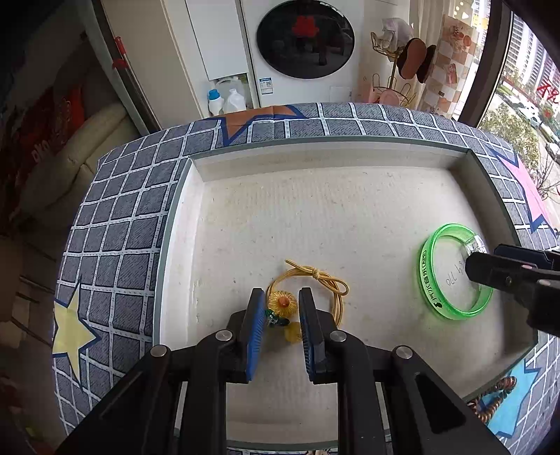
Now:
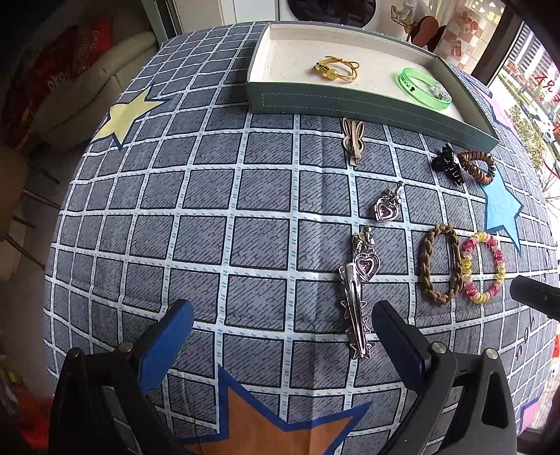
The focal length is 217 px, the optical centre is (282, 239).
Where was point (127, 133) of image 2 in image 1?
[79, 371]
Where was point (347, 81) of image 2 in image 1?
hidden
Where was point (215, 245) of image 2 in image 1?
out of view
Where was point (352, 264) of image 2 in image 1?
out of view
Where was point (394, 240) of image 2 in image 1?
out of view
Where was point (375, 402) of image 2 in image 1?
out of view
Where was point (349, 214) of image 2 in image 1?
out of view
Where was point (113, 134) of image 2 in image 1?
[67, 357]
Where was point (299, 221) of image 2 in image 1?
out of view
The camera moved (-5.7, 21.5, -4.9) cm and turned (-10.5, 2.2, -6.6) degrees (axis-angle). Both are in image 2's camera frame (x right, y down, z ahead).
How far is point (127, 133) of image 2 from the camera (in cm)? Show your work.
Match in image 1: (79, 371)
Lens distortion: too large to triangulate
Depth by eye: about 17.9 cm
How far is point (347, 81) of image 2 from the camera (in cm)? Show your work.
Match in image 1: hidden, so can't triangulate
Depth by eye: about 18.7 cm
